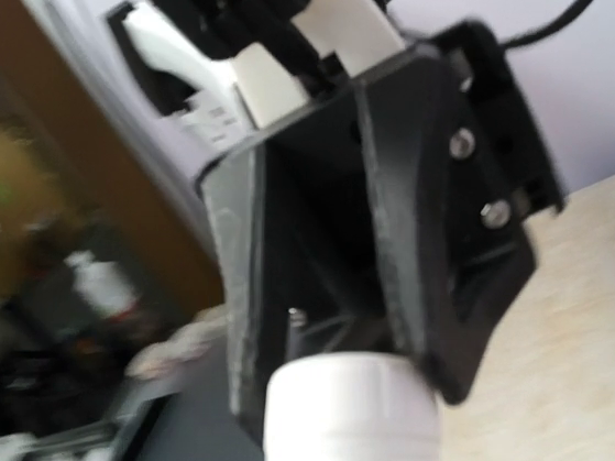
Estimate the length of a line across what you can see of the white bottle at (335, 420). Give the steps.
Real size ~ 2.9 cm
Opposite edges: (265, 420), (438, 420)
Size in pixels = 438 - 265 = 173 px
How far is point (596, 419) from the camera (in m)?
0.40
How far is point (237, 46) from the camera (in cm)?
13.6
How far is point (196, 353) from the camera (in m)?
0.89
